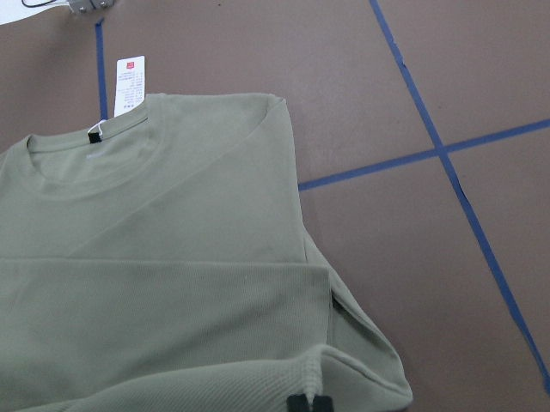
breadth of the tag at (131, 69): 4.0 centimeters
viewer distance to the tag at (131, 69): 56.0 centimeters
